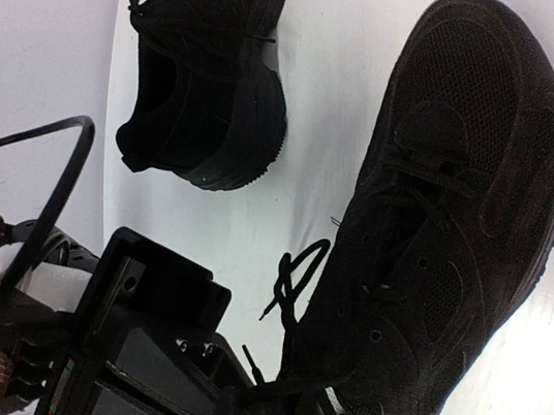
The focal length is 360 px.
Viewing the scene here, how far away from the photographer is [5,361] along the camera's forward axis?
2.65 inches

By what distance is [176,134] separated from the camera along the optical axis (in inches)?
8.61

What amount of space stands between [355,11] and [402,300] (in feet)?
0.650

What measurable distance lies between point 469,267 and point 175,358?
0.111m

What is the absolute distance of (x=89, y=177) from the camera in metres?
0.568

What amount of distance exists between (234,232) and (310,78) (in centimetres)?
15.2

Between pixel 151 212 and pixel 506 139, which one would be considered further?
pixel 151 212

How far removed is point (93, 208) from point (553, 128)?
0.642 m

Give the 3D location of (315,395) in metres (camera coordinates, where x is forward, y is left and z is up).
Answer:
(0.117, -0.015, -0.068)

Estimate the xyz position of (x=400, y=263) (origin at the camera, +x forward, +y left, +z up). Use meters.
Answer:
(0.121, -0.044, -0.020)

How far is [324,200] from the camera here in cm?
25.0

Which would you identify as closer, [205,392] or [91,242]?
[205,392]

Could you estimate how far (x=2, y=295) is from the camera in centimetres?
7.3

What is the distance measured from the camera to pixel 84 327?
12.0cm

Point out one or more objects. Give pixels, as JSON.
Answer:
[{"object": "taut lace", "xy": [340, 378]}]

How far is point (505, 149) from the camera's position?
0.114 metres

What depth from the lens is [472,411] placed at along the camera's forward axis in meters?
0.172
